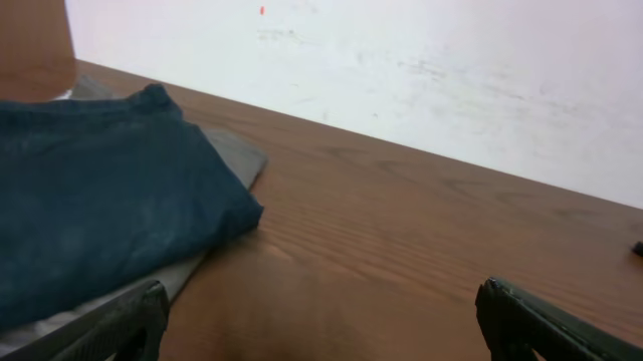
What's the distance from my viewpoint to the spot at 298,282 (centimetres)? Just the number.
30.2
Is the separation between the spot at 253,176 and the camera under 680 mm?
yes
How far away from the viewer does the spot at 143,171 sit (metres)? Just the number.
0.229
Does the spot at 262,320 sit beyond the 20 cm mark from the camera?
yes
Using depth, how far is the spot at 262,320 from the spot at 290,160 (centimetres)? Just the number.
26.0
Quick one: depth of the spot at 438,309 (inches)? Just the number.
12.3
